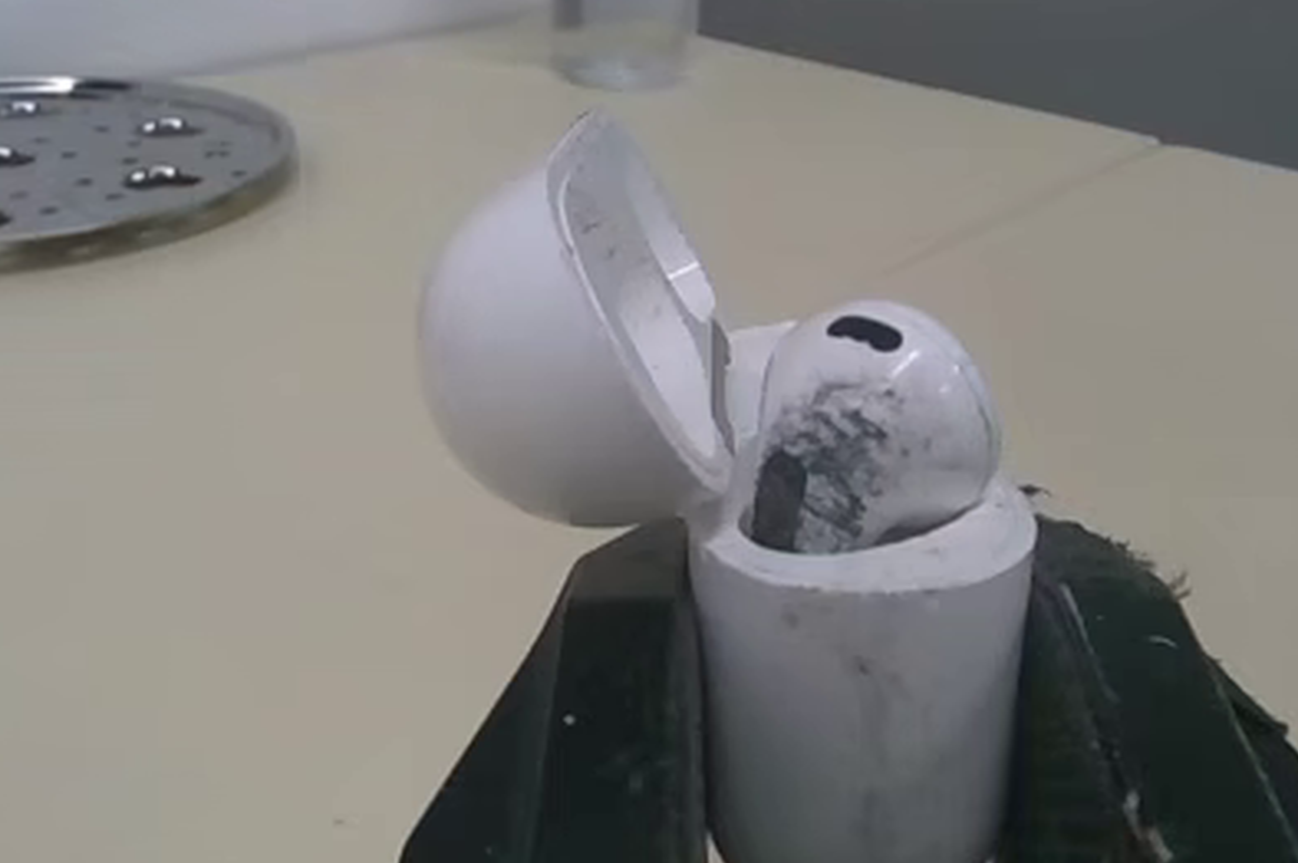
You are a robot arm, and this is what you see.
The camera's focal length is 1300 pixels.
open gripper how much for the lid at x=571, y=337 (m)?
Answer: 0.019 m
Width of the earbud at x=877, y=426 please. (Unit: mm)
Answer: 14 mm
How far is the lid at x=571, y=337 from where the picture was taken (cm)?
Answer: 7.3 cm
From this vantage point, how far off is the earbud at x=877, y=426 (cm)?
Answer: 7.3 cm
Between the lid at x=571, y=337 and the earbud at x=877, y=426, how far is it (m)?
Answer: 0.018 m
